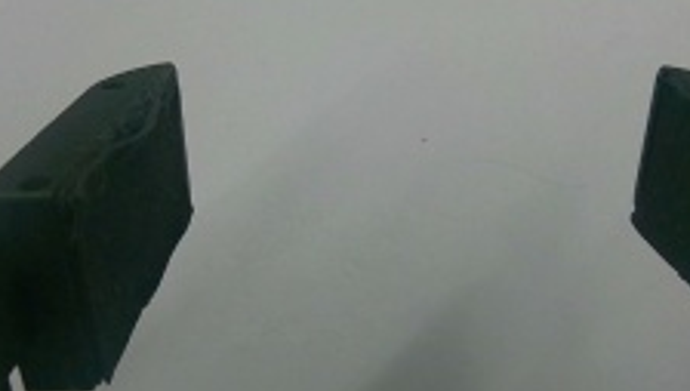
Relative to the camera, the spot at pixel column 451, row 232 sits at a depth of 0.16 m.
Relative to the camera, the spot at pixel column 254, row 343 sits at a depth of 0.15 m.
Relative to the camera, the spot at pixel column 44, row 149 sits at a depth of 0.08 m.
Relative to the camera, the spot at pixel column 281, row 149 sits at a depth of 0.17 m.
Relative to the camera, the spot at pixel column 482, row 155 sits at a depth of 0.17 m.
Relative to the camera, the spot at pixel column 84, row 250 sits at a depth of 0.08 m.
